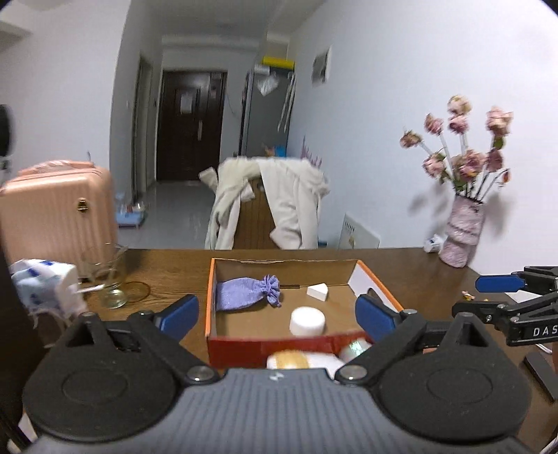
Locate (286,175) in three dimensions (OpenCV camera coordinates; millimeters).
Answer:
(38, -271, 1206)

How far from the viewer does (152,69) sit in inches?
122.67

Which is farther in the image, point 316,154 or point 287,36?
point 287,36

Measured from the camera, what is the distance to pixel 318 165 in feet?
7.186

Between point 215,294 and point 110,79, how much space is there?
8.584ft

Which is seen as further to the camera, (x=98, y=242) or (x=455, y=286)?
(x=455, y=286)

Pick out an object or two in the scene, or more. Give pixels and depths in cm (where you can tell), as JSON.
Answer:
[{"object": "orange-rimmed cardboard box", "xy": [212, 279], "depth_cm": 43.8}, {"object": "white wedge sponge", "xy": [317, 291], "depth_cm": 53.5}, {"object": "round white sponge", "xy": [308, 320], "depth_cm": 42.5}, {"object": "purple drawstring pouch", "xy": [244, 292], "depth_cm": 47.4}, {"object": "pale coat", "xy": [292, 200], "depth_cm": 122.0}, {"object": "glass", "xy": [113, 279]}]

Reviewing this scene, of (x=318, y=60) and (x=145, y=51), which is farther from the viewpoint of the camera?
(x=145, y=51)

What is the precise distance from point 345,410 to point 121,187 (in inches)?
127.68

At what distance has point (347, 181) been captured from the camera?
172.0 centimetres

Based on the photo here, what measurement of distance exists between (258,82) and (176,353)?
3143 mm

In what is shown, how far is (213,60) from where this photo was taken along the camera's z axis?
3750 mm

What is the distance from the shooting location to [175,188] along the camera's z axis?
4.162 metres

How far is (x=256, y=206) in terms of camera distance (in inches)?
47.74

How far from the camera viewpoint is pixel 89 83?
176.7 centimetres

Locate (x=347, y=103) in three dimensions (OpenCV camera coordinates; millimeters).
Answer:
(494, -922, 1647)

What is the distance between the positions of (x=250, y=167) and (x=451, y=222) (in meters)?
0.877

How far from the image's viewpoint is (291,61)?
273.5 centimetres
